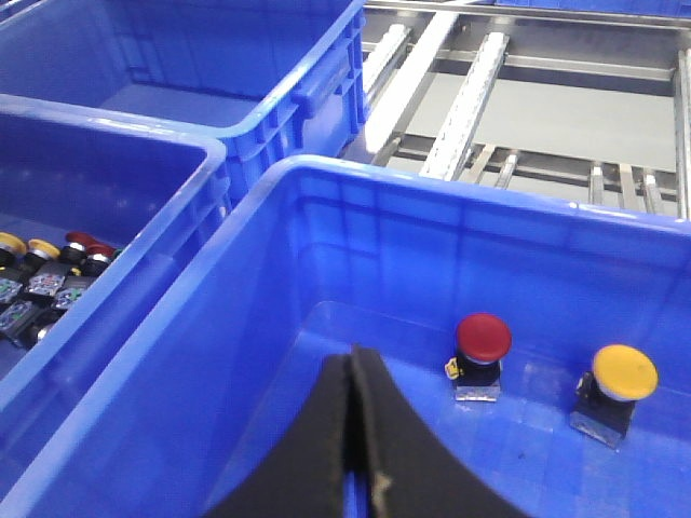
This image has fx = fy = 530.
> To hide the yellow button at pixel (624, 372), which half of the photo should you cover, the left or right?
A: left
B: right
B: right
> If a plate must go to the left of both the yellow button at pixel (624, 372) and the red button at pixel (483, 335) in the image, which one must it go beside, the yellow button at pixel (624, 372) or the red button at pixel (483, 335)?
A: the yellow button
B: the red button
B: the red button
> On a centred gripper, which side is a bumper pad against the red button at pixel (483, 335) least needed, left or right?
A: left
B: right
A: left
